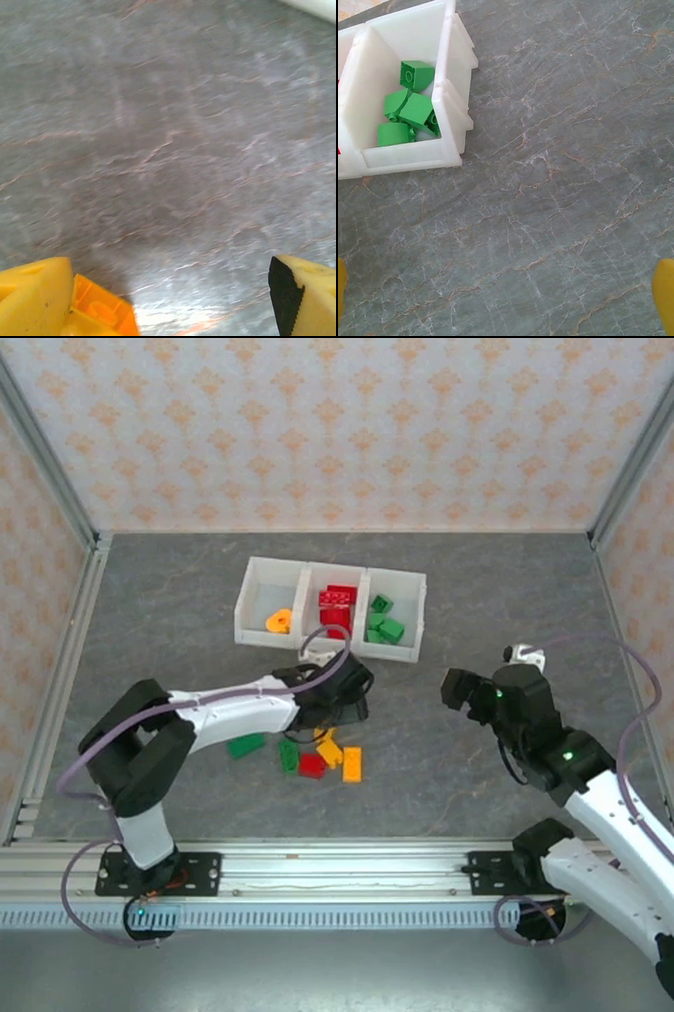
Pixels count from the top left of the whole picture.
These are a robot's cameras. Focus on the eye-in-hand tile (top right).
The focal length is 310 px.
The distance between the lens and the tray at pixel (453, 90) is 290 millimeters.
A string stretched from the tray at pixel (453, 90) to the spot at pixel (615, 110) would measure 158 millimeters.
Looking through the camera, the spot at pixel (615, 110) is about 295 millimeters away.
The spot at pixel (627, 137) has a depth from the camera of 281 millimeters.
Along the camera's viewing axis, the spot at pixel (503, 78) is 356 millimeters out.
